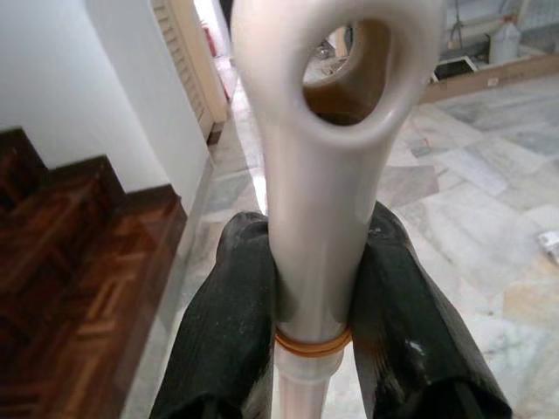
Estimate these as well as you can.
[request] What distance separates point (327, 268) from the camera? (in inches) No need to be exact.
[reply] 3
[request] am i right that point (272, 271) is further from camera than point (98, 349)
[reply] no
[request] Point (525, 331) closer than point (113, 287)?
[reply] yes
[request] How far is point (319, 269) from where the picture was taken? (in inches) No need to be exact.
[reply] 3
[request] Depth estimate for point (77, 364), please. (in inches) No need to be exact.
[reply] 32
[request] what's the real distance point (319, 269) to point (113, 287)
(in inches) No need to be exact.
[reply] 42
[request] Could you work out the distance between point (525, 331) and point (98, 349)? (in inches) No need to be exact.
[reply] 40
